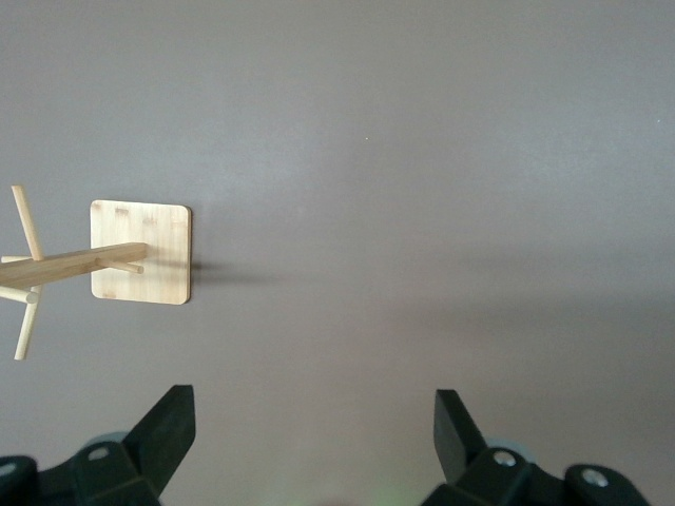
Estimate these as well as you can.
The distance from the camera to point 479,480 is 9.6 cm.
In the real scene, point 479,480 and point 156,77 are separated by 69.7 cm, point to point.
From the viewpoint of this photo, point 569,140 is 61.0 cm away.
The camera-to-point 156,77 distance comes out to 62.2 cm.
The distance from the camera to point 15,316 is 68.2 cm.
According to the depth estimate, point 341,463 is 69.1 cm from the camera.
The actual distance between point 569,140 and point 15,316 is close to 93.6 cm.
